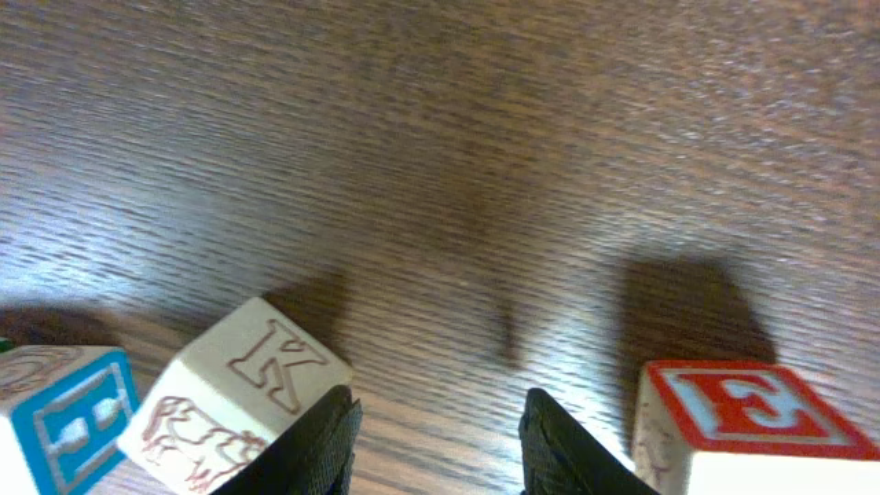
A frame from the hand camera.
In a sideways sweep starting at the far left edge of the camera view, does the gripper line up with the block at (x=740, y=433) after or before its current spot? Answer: After.
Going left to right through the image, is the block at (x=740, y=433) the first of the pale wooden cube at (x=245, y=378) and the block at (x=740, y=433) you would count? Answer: No.
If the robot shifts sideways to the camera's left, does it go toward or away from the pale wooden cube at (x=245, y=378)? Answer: Toward.
